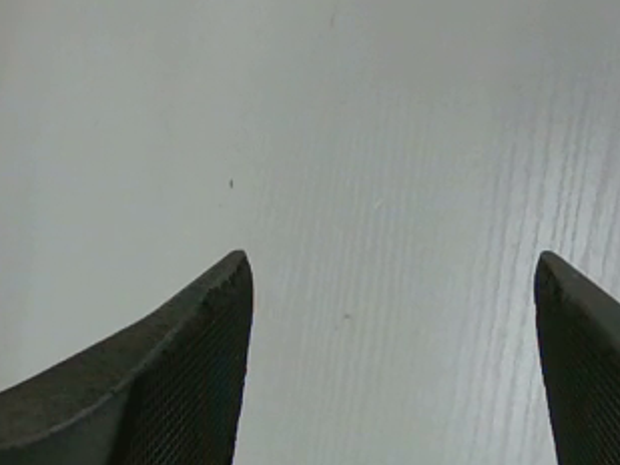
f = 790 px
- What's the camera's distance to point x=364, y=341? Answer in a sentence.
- The depth of point x=364, y=341 is 12.3 in.
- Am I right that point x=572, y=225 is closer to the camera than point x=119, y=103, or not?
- Yep.
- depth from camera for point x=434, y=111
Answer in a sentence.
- Seen from the camera, point x=434, y=111 lies at a depth of 11.3 in.
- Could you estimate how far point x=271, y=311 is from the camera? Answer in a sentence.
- Measured from the camera, point x=271, y=311 is 13.4 in away.
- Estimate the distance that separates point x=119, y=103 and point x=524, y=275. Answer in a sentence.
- The actual distance between point x=119, y=103 and point x=524, y=275 is close to 9.0 in.
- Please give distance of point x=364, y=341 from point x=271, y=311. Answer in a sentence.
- In the real scene, point x=364, y=341 and point x=271, y=311 are separated by 1.9 in, point to point.
